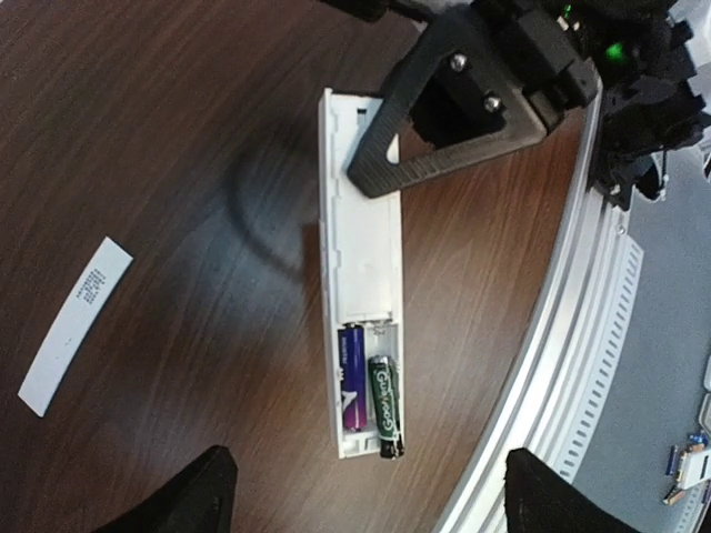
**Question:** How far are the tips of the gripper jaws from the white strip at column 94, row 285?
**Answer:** 0.244 m

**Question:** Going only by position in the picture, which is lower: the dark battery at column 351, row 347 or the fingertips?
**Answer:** the fingertips

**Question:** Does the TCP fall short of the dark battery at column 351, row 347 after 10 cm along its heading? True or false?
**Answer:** false

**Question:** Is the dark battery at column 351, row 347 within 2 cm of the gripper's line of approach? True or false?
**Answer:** true

